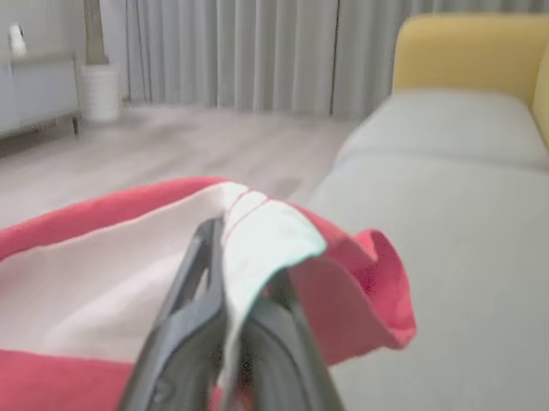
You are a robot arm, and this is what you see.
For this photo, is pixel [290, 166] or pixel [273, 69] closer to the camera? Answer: Pixel [290, 166].
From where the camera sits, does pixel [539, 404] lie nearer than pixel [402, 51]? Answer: Yes.
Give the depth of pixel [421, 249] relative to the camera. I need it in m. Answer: 0.84 m.
